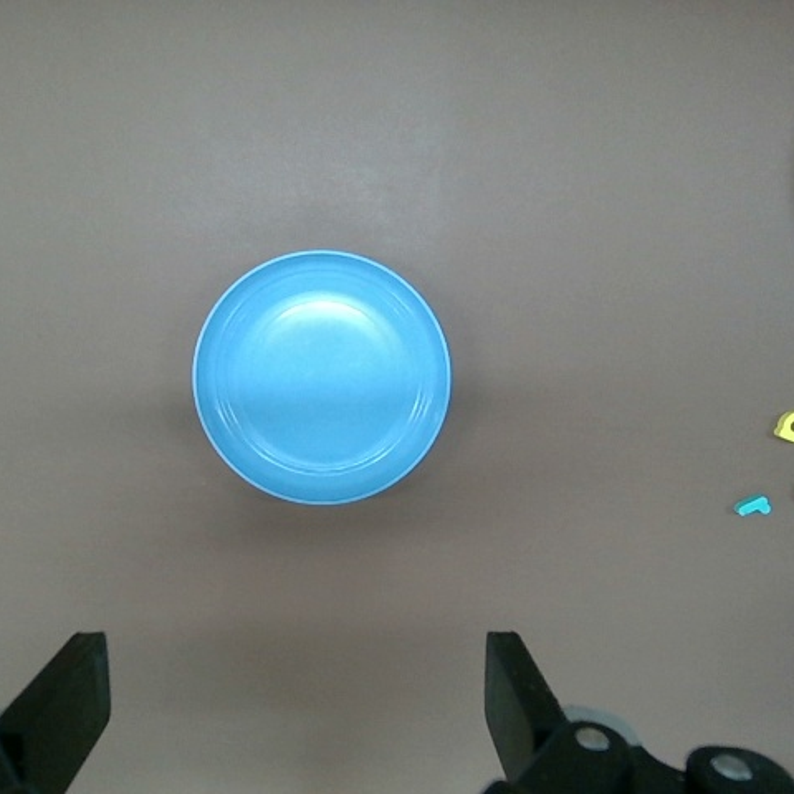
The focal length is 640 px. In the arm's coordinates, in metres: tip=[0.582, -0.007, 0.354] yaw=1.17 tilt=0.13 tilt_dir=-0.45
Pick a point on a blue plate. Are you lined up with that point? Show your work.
Blue plate: pixel (325, 368)
Where the gripper would land: (328, 387)
Error right in the image ≈ -0.002 m
Error up in the image ≈ 0.015 m
Image right, in the arm's axes = (cos(yaw), sin(yaw)) = (cos(1.17), sin(1.17)) = (0.390, 0.921)
Image up, in the arm's axes = (-sin(yaw), cos(yaw)) = (-0.921, 0.390)
Move = error right * image right + error up * image up = -0.002 * (0.390, 0.921) + 0.015 * (-0.921, 0.390) = (-0.015, 0.004) m
Goal = tip + move = (0.582, -0.007) + (-0.015, 0.004) = (0.567, -0.003) m
Length of the move = sqrt((-0.015)^2 + 0.004^2) = 0.016 m
Lined up (within 0.02 m)? 0.016 < 0.02, so yes
